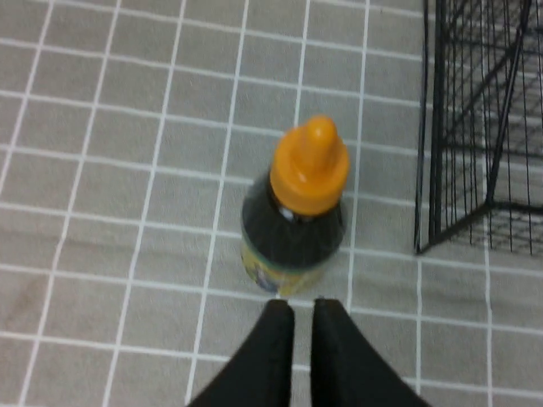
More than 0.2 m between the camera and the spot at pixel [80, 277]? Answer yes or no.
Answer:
yes
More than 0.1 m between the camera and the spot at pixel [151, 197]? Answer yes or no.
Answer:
yes
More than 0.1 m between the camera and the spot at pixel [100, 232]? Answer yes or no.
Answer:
yes
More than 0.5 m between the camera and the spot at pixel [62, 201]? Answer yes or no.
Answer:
no
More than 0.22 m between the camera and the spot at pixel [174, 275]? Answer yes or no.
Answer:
yes
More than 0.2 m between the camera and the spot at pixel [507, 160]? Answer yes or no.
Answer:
yes
